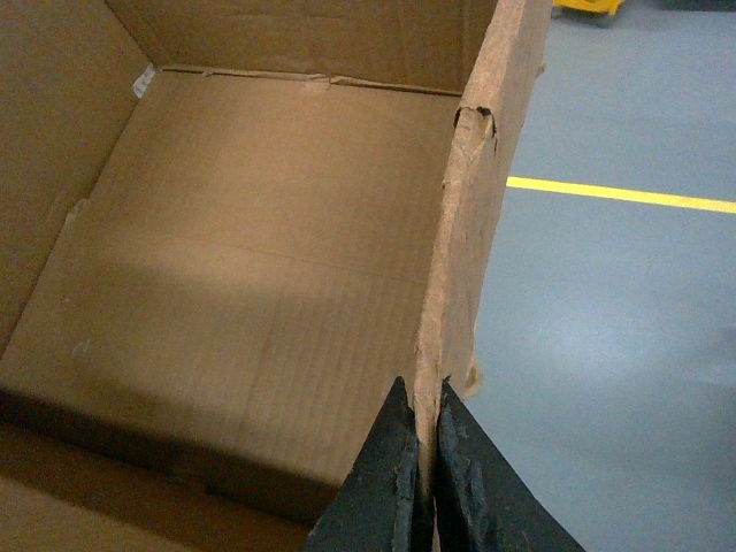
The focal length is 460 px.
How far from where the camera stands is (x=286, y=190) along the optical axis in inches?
12.55

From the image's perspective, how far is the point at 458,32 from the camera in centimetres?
26.8

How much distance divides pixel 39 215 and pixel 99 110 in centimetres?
9.0

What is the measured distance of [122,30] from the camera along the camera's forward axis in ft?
1.116

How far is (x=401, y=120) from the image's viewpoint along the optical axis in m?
0.315

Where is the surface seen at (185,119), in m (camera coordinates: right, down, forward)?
(-0.147, -0.129, 0.354)

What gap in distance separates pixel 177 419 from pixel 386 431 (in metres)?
0.233

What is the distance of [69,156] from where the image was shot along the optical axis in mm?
328

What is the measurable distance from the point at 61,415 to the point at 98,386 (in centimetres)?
2.6

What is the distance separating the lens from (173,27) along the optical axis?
1.077 feet

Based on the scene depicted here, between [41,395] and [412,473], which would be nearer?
[412,473]

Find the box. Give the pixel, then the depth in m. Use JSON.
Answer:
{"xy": [253, 253], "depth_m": 0.303}

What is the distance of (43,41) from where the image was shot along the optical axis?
28.8 centimetres

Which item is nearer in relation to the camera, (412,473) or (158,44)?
(412,473)

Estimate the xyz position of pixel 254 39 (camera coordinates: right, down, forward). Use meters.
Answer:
(-0.085, -0.172, 0.320)

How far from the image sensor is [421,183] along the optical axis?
0.294 m

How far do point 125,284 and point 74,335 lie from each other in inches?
1.83
